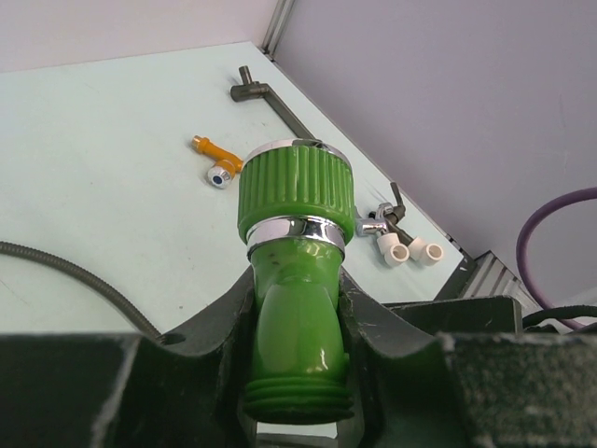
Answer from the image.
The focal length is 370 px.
Input: The point at (247,118) vs the point at (76,150), which is nearer the lens?
Output: Should be the point at (76,150).
Input: What distance separates the point at (236,175) from the camera? Report lengths in cm. A rough figure will do.
Output: Roughly 61 cm.
Input: What's the depth of the point at (29,173) in this frame? Report lengths in cm. A rough figure will do.
Output: The camera is 47 cm from the point at (29,173).
Input: What's the camera depth reading for the point at (71,132)? Report lengths in cm. A rough figure will do.
Output: Maybe 53 cm.
Input: What's the depth to the point at (5,196)? Report lengths in cm. A rough figure will do.
Output: 44 cm.
Input: How far into the scene is the point at (457,123), counting from the camera? Report lengths in cm. A rough figure will do.
Output: I'd estimate 73 cm.
